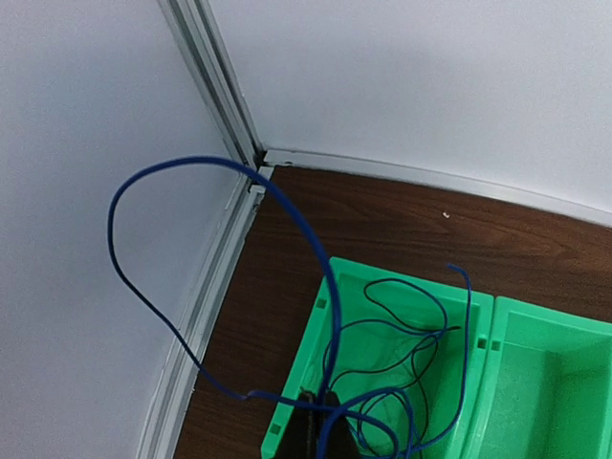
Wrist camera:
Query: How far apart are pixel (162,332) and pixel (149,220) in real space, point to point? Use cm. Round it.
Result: 12 cm
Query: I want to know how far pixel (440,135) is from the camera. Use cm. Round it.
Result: 31 cm
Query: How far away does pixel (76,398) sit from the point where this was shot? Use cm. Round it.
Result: 19 cm
